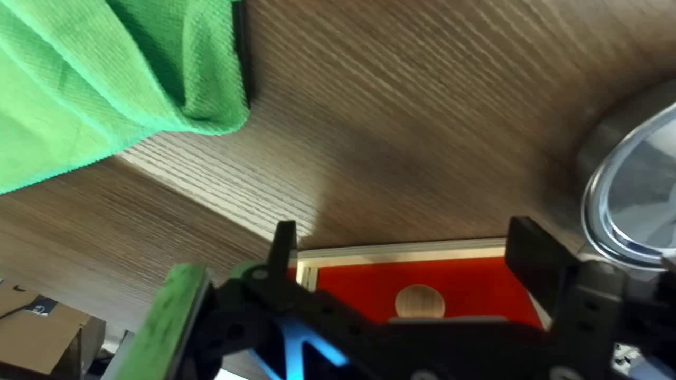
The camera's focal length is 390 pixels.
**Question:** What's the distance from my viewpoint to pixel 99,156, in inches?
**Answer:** 8 in.

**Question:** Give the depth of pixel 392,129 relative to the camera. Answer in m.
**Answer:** 0.20 m.

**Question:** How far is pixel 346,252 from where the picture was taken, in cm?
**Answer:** 24 cm.

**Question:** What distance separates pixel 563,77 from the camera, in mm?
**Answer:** 180 mm.

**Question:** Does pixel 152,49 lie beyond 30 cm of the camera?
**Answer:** No.

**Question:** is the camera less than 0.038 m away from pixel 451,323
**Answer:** No.

